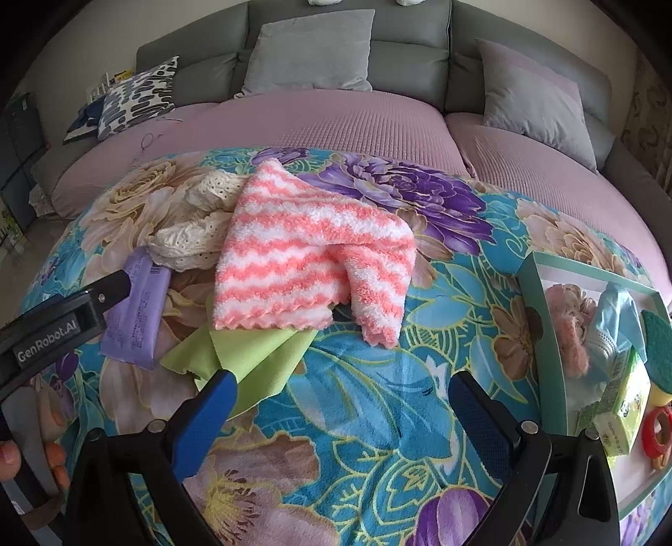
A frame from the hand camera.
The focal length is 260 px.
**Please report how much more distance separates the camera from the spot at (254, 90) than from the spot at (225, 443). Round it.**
17 inches

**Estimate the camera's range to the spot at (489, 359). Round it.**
6 inches

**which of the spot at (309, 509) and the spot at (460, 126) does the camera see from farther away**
The spot at (460, 126)

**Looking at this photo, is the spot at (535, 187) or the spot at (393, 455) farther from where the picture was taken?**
The spot at (535, 187)

